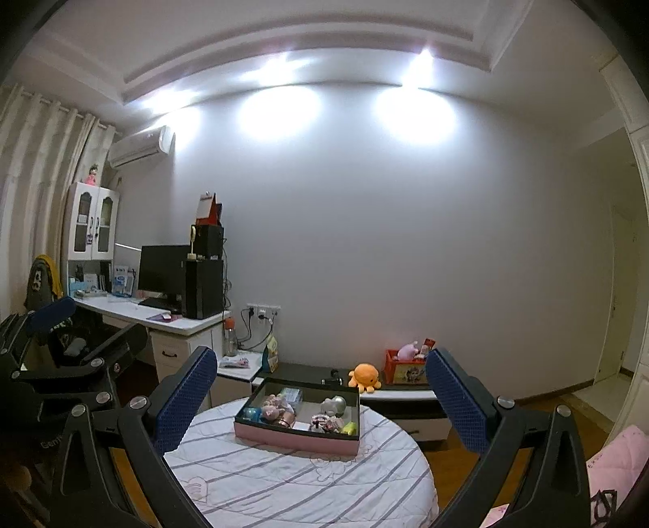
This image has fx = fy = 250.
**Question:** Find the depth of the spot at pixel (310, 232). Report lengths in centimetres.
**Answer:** 160cm.

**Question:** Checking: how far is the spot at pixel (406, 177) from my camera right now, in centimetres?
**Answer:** About 151cm from the camera.

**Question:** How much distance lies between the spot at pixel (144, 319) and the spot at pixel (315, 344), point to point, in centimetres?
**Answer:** Close to 111cm.

